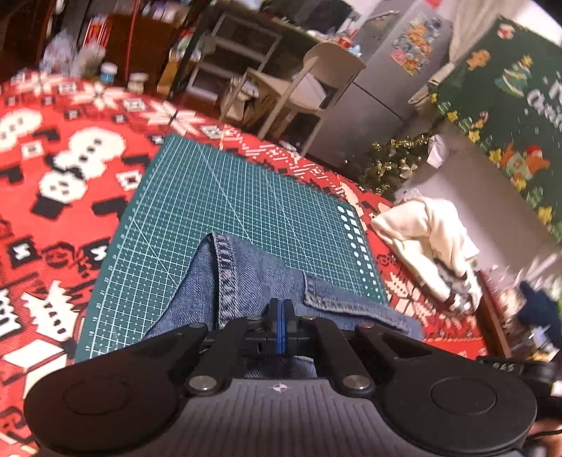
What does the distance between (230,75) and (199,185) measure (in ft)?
5.605

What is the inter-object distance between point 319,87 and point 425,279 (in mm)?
1464

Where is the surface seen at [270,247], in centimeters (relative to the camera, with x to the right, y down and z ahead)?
(-0.9, 0.2, 25.3)

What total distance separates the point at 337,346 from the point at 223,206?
0.667ft

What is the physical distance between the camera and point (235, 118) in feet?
5.124

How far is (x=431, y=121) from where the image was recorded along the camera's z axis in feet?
4.266

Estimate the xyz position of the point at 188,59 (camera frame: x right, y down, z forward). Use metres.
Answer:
(-0.540, -1.088, 1.175)

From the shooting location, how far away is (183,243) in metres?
0.203

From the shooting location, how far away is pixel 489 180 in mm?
965

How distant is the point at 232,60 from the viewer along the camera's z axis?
57.63 inches

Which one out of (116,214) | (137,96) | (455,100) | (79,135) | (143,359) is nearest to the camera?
(143,359)

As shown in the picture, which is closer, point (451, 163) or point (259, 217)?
point (259, 217)

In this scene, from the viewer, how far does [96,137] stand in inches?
8.55

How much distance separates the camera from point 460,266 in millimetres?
356

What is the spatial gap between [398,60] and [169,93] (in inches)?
56.12

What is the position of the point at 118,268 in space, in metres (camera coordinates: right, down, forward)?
(-0.113, 0.016, 0.158)

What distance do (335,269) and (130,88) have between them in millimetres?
1656

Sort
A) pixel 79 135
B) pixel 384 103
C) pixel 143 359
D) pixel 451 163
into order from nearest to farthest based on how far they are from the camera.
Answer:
pixel 143 359 < pixel 79 135 < pixel 451 163 < pixel 384 103

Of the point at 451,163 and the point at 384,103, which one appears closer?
the point at 451,163

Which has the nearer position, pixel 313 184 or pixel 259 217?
pixel 259 217

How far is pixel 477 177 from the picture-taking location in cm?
104.2

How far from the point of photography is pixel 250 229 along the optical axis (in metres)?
0.255

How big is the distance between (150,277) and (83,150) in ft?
0.543
